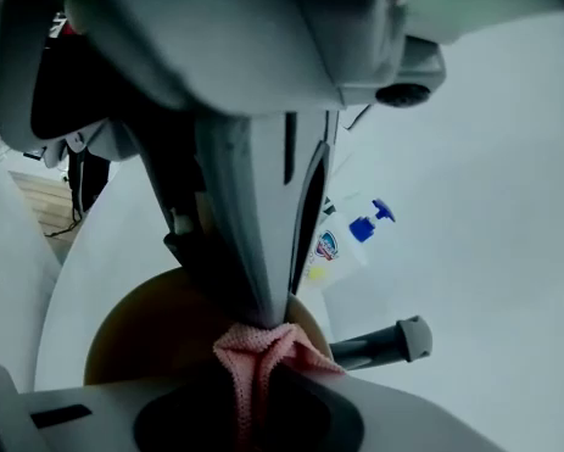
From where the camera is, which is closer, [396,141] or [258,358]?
[258,358]

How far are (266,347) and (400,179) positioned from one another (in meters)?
0.384

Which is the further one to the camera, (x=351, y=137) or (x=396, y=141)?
(x=351, y=137)

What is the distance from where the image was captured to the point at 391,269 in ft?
0.947

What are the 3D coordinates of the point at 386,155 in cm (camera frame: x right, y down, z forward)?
(22.4, -15.6, 37.4)

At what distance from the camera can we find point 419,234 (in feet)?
0.896

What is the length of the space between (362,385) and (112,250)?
0.308 meters

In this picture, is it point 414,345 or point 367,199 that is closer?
point 414,345

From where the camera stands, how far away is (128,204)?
0.246m

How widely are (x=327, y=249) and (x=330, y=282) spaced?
0.053 meters

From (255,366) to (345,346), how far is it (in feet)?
0.433

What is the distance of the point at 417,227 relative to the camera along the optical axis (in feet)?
0.921

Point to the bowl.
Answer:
(141,324)

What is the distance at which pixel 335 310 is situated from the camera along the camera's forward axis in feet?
1.094

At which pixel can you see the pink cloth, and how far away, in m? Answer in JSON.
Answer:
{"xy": [261, 356], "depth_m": 0.063}

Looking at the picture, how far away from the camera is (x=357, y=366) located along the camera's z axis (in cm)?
14.4

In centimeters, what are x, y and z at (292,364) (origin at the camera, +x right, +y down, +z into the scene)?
(0.7, 6.1, 6.7)

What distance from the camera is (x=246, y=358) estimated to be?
60 millimetres

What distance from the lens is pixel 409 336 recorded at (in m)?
0.105
